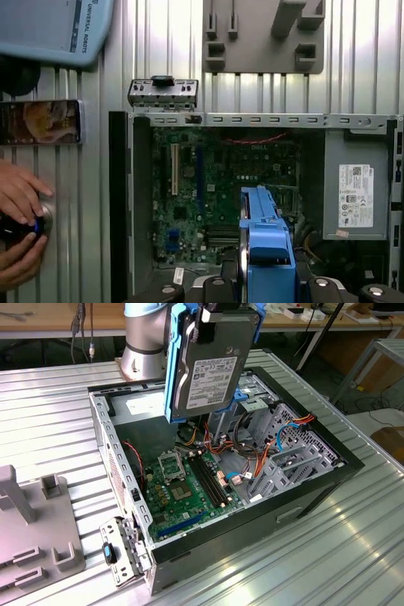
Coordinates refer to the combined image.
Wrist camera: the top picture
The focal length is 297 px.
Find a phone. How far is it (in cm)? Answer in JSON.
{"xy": [39, 122], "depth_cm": 51.1}
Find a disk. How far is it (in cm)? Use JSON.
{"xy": [266, 242], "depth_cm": 13.8}
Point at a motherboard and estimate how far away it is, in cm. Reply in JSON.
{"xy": [217, 190], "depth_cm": 50.7}
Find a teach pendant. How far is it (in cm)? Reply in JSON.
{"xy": [52, 10], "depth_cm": 48.5}
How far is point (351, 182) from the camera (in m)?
0.362
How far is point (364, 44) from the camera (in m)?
0.513
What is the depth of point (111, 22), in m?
0.515
